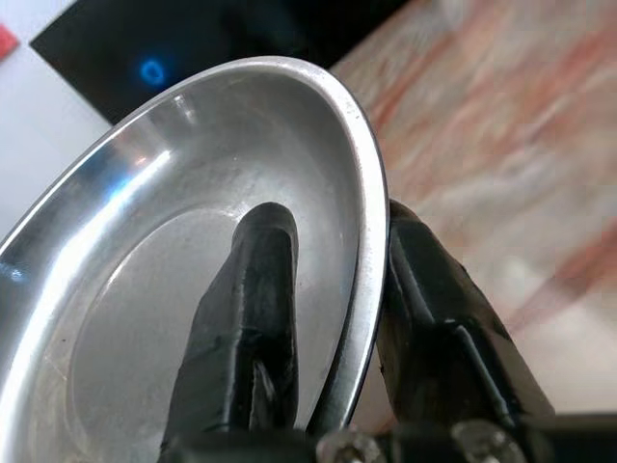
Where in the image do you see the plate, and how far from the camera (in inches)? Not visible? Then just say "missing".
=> (145, 289), 6.5 in
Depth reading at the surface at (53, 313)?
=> 7.1 in
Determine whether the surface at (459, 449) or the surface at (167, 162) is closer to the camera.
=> the surface at (459, 449)
